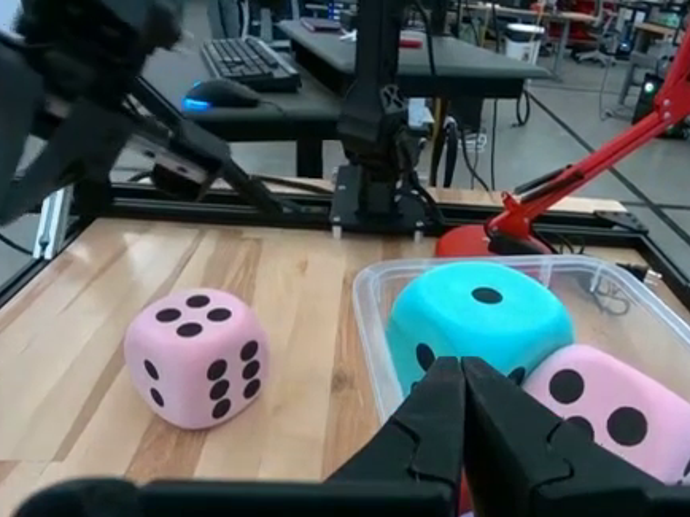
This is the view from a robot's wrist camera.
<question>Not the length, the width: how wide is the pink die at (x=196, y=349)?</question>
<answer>About 0.098 m</answer>
